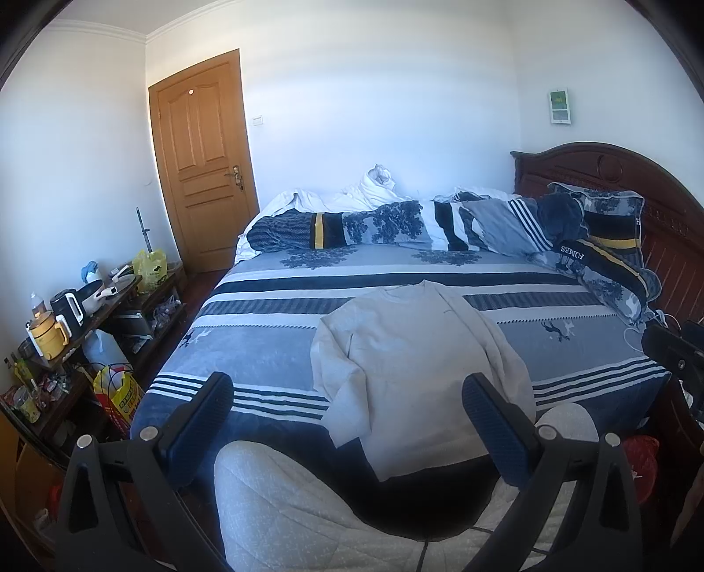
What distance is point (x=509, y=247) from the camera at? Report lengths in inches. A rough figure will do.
The camera is 42in from point (x=509, y=247).

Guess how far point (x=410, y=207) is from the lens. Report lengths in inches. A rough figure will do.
Roughly 52in from the viewpoint.

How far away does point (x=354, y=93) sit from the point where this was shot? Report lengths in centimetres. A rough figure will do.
Maybe 174cm.

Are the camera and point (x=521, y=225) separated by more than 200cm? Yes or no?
no

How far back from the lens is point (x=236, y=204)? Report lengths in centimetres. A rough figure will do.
It's about 219cm away.

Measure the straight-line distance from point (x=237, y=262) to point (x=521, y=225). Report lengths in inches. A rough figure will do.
Estimated: 57in.

